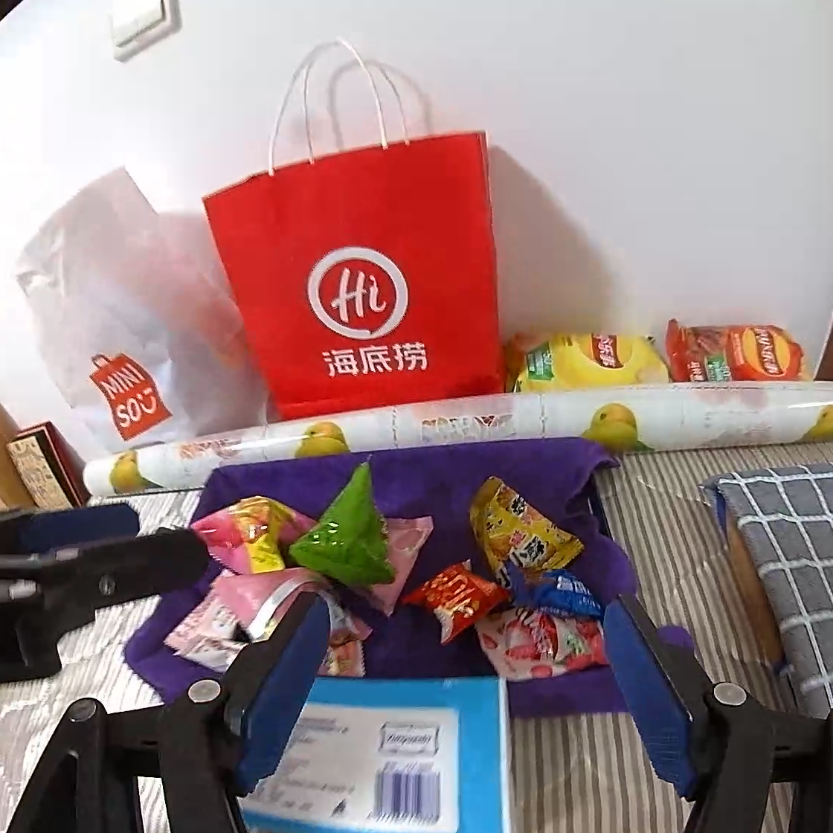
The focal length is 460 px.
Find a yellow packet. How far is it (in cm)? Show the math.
Position in the image: (509, 529)
Endpoints: (492, 569), (537, 511)
Apparent span = sqrt((537 - 492)^2 + (569 - 511)^2) = 73 px
True span: about 5.1 cm
Distance from the camera = focal length * true span / apparent span = 460 * 5.1 / 73 = 32.1 cm
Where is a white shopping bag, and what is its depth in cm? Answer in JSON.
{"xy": [142, 341], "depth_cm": 32.9}
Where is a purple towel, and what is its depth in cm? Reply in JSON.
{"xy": [419, 482], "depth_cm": 38.1}
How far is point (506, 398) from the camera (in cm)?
37.8
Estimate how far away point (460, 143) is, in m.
0.263
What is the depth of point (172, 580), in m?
0.115
